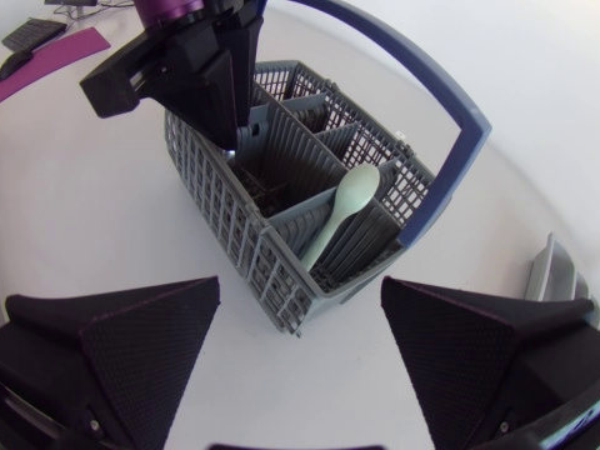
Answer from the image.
Query: what depth is the spot at column 270, row 80 at
Tell me briefly.
Result: Depth: 28.0 cm.
Query: Are the camera and the basket wall at column 253, row 238 separated by more than 30 cm? Reply YES or NO.
Result: NO.
Query: Find which of the spoon at column 345, row 199 and the spot at column 366, row 63 lies farther from the camera. Tell me briefly.
Result: I think the spot at column 366, row 63.
Query: Compared with the spot at column 125, row 313, is the spot at column 275, row 416 closer to the camera? Reply YES or NO.
Result: NO.
Query: distance camera the spot at column 524, row 176
Tell me briefly.
Result: It's about 53.5 cm away.
Query: Is the spot at column 190, row 230 less than 20 cm out from the lens? Reply YES or NO.
Result: NO.
Query: For this image, determine the depth of the spot at column 60, row 201. Tell me briefly.
Result: That's 24.2 cm.
Query: Distance of the basket wall at column 253, row 238 relative to the spot at column 190, row 230? Tell me briefly.
Result: Just about 11.6 cm.
